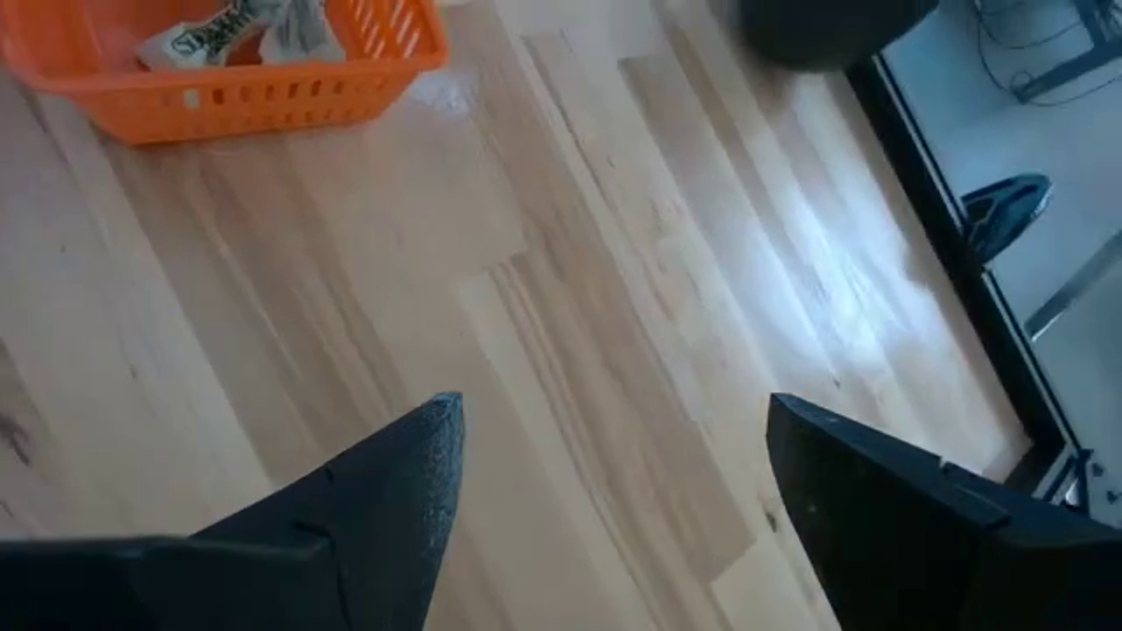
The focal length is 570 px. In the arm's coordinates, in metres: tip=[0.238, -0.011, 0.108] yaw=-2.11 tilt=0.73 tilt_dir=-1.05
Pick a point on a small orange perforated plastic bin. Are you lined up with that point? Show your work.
Small orange perforated plastic bin: at (67, 37)
Spot straight below the gripper: (465, 440)
Error right in the picture ~ -0.134 m
Error up in the picture ~ 0.113 m
Picture right, in the arm's axes = (cos(yaw), sin(yaw)) = (cos(-2.11), sin(-2.11)) = (-0.513, -0.858)
Picture up, in the arm's axes = (-sin(yaw), cos(yaw)) = (0.858, -0.513)
Move = error right * picture right + error up * picture up = -0.134 * (-0.513, -0.858) + 0.113 * (0.858, -0.513) = (0.166, 0.057) m
New position = tip + move = (0.238, -0.011) + (0.166, 0.057) = (0.404, 0.046) m
Distance to move = sqrt(0.166**2 + 0.057**2) = 0.176 m
Lined up (within 0.02 m)? 0.176 >= 0.02, so no
